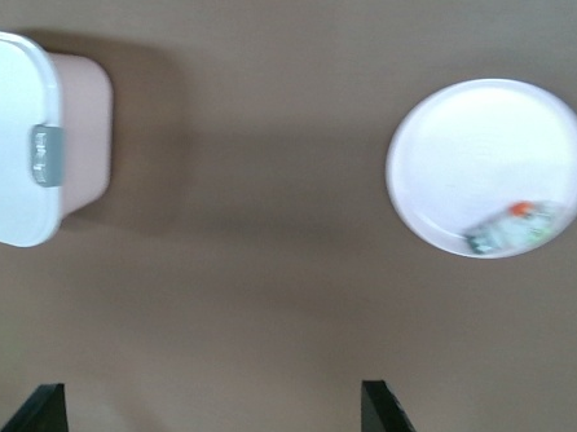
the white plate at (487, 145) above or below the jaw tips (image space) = above
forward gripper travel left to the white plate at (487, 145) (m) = 0.355
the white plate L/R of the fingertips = right
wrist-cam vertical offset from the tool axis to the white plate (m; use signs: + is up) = 0.084
